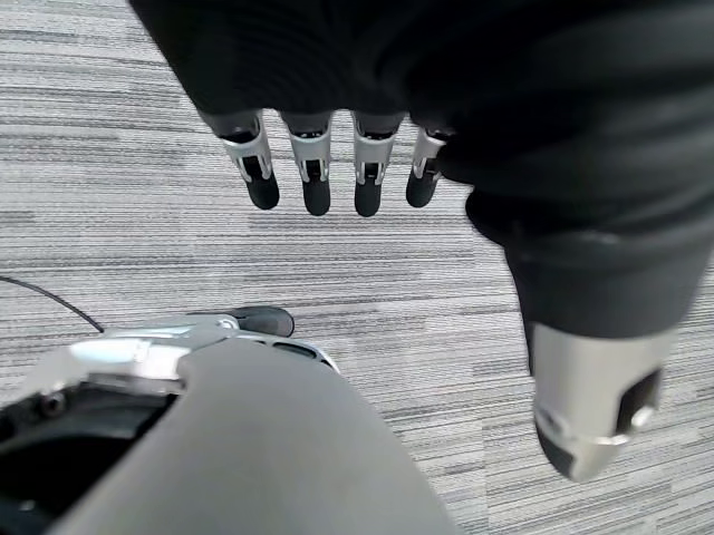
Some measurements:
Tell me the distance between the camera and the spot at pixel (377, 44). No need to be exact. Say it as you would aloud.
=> six centimetres
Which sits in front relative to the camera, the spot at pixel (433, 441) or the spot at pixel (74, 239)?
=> the spot at pixel (74, 239)
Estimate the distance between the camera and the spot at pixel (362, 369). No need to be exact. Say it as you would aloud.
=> sixty centimetres
